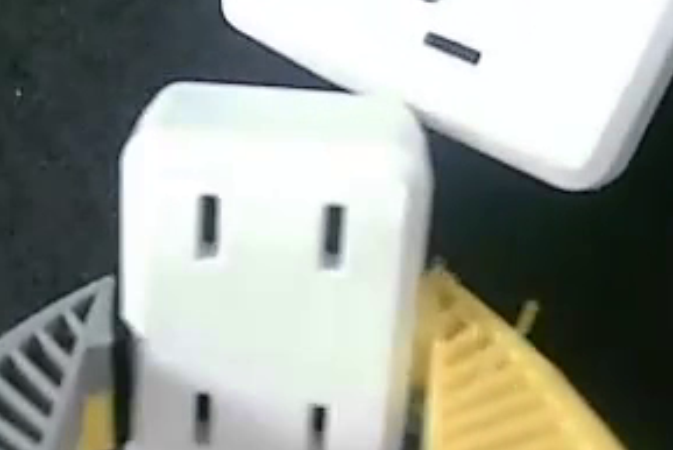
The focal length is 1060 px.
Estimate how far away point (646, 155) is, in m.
0.131
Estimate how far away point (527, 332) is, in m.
0.137
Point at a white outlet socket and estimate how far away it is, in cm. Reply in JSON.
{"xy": [278, 327], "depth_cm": 11.2}
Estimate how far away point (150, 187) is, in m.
0.110
